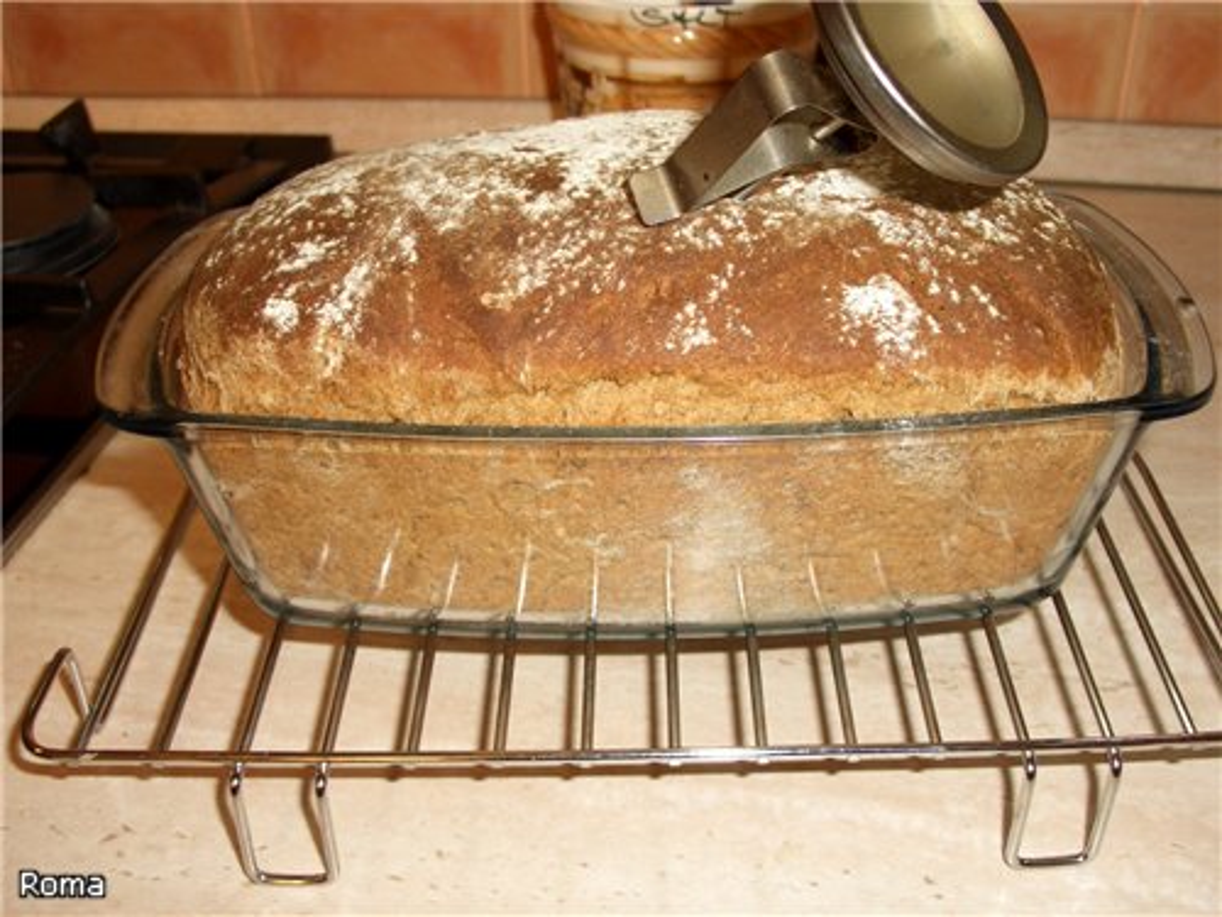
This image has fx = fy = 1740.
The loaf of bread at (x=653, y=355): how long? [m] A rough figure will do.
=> 0.26m
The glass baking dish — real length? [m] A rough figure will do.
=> 0.29m
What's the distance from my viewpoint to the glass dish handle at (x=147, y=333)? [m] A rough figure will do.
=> 0.51m
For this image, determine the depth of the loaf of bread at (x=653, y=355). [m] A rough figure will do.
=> 0.46m
